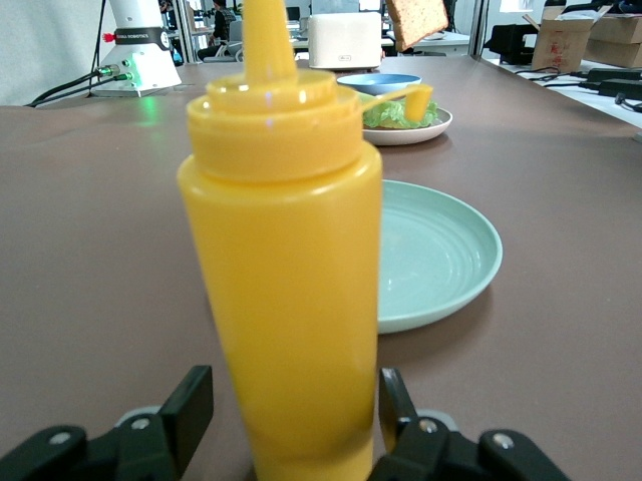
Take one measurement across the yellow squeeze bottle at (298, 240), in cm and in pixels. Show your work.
Actual size ≈ 4.3 cm
Edge pixels: (195, 240), (378, 240)
Apparent size = 378 - 195 = 183 px
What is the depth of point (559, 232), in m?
0.321
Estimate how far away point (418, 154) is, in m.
0.507
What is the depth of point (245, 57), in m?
0.079
